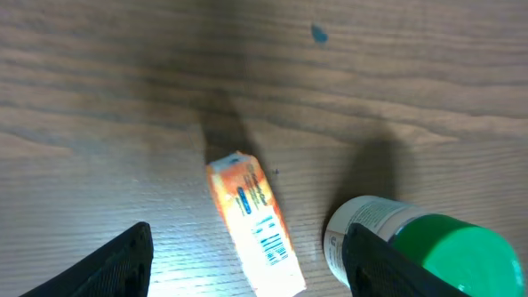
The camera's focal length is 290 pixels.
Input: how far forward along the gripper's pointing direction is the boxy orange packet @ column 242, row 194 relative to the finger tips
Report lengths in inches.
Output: 1.6
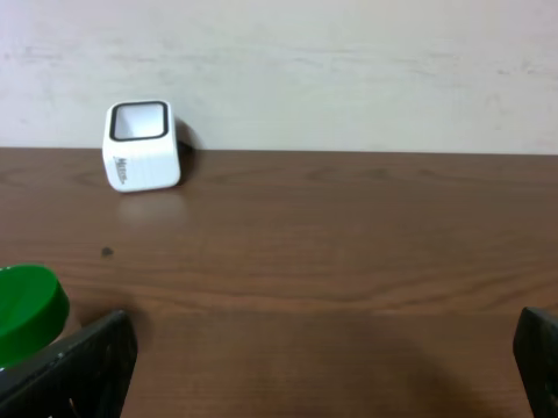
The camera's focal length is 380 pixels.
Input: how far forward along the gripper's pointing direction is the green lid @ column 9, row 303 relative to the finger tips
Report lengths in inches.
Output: 3.8
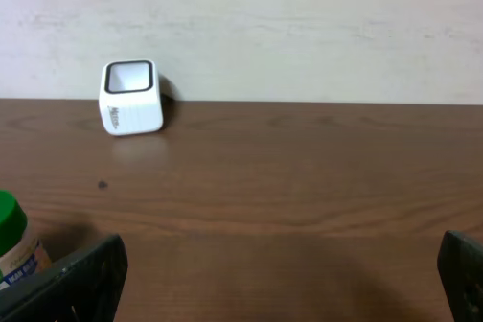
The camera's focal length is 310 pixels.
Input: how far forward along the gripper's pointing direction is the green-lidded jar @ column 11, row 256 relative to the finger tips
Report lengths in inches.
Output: 3.4
